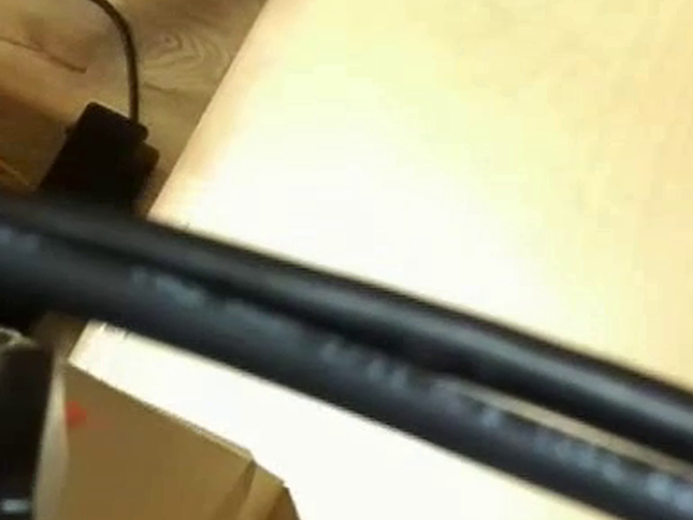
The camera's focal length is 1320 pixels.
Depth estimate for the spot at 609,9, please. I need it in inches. 26.0 in
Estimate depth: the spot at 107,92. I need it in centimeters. 154.0 cm
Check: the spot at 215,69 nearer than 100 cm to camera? no
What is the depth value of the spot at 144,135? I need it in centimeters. 145.3 cm
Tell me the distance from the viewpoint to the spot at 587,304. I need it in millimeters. 622 mm
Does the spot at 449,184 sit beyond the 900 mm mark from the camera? no
